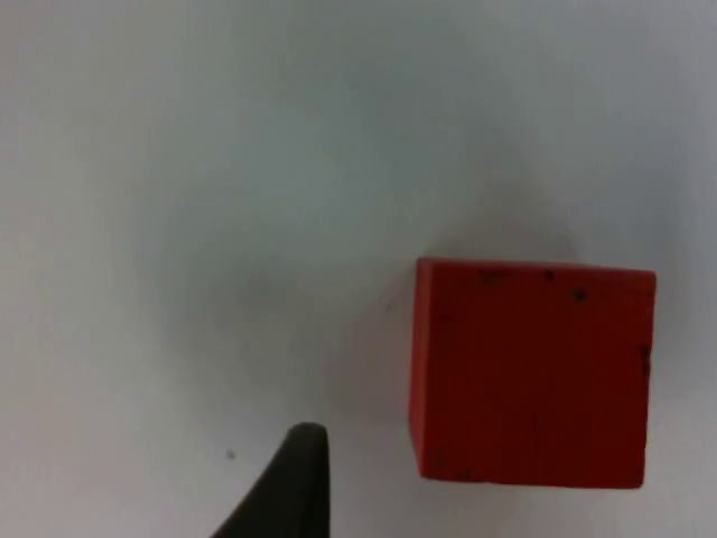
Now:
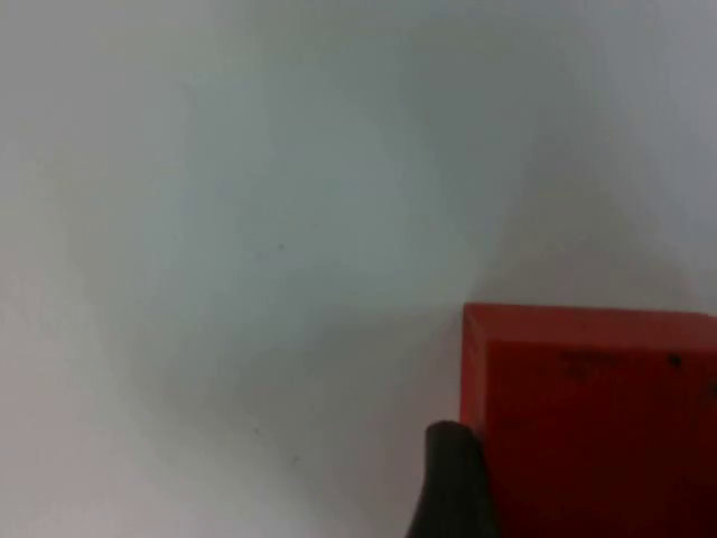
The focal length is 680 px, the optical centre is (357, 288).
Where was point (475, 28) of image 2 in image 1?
[418, 42]
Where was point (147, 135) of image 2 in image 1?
[167, 90]
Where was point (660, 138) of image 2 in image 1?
[540, 136]
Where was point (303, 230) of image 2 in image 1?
[278, 174]
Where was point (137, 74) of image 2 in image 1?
[165, 44]
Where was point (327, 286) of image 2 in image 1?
[292, 218]
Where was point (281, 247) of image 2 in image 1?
[261, 185]
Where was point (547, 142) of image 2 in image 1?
[461, 131]
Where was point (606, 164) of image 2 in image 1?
[501, 151]
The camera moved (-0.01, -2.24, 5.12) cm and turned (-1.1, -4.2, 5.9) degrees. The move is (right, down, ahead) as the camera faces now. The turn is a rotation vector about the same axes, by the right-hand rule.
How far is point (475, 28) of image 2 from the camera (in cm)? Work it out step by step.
Match in image 1: (418, 42)
Lens distortion: small
Without the rotation = (418, 42) rotated by (1.1, 4.2, -5.9) degrees = (442, 17)
Shift in x = 442 - 475 = -33 px
Pixels from centre = 442 - 357 = 85 px
Depth = (focal length × move right - pixels from centre × move ahead) / shift = (680 × (-0.01) - 85 × 5.12) / (-33) = (-6.8 - 435.2) / (-33) = -442 / (-33) = 13.4 cm
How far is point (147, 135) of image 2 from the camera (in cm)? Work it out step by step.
Match in image 1: (167, 90)
Lens distortion: small
Without the rotation = (167, 90) rotated by (1.1, 4.2, -5.9) degrees = (199, 97)
Shift in x = 199 - 147 = 52 px
Pixels from centre = 199 - 357 = -158 px
Depth = (focal length × move right - pixels from centre × move ahead) / shift = (680 × (-0.01) - (-158) × 5.12) / 52 = (-6.8 - (-808.96)) / 52 = 802.16 / 52 = 15.4 cm
